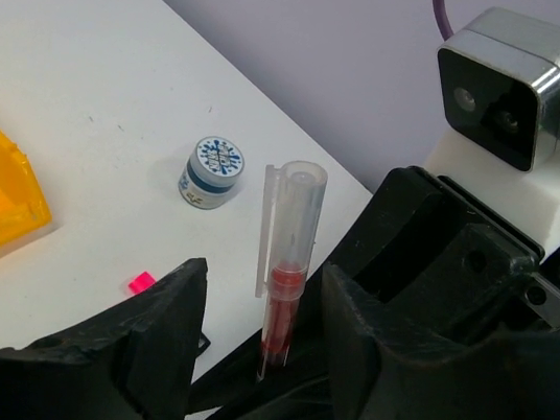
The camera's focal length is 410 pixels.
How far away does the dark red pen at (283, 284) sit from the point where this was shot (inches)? I'd estimate 4.6 inches.
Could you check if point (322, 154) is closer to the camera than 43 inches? Yes
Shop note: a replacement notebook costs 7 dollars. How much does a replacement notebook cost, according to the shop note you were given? 7 dollars.
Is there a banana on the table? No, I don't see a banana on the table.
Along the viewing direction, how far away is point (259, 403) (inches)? About 5.5 inches from the camera.
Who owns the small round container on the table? I can't tell from the photo.
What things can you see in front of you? I see a pen with a clear cap, a small round container with a blue and white lid, a yellow-orange object, a bright pink-tipped object, black gripper fingers, and a boxy silver and black device on a white table.
